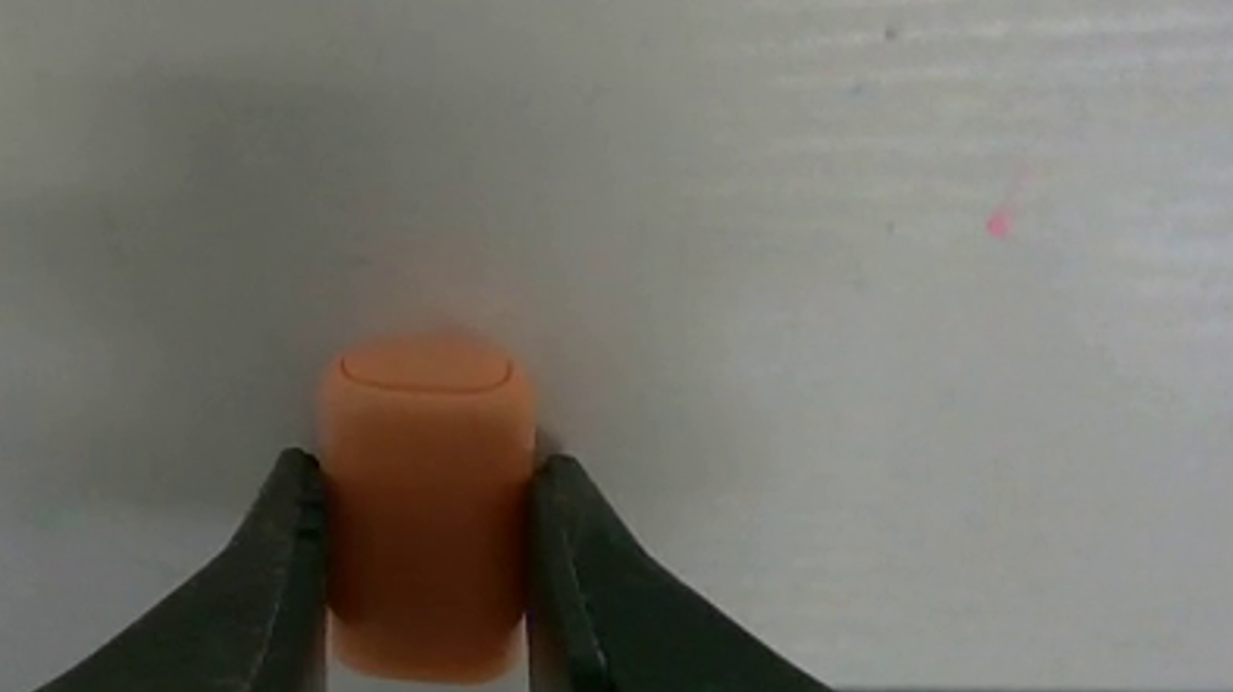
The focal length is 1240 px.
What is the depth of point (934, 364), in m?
0.138
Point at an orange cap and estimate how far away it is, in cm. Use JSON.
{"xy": [424, 439], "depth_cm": 12.9}
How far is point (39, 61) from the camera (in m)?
0.132
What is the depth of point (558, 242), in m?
0.135
